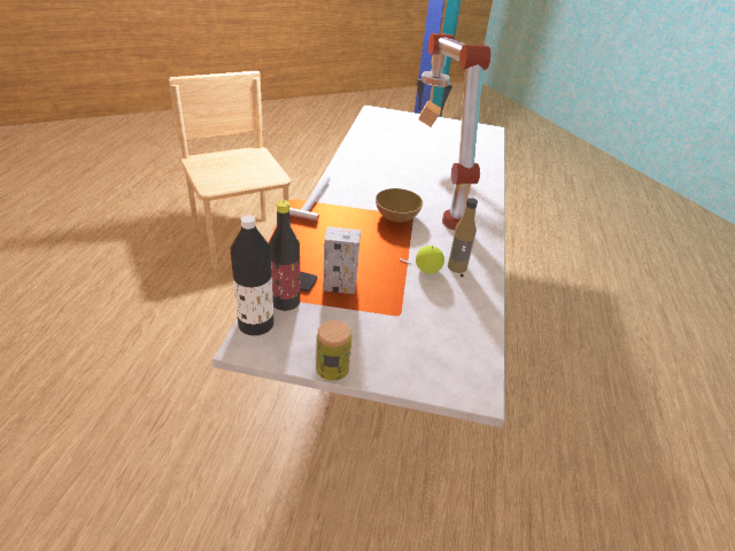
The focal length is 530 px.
Prompt: Figure out whether the hammer located at (308, 206) or the jar located at (333, 350) is nearer the camera.
Response: The jar

Prompt: How far is the bottle located at (252, 279) from where the picture was taken?
Response: 1.19 metres

Prompt: Is the spot at pixel (323, 401) set back farther from the camera than the spot at pixel (435, 260)? Yes or no?
Response: Yes

Prompt: What distance separates the spot at pixel (339, 354) from the camera?
Response: 1.15 metres

Prompt: What depth would a depth sensor at the camera report for the spot at pixel (261, 292)?
Response: 1.22 metres

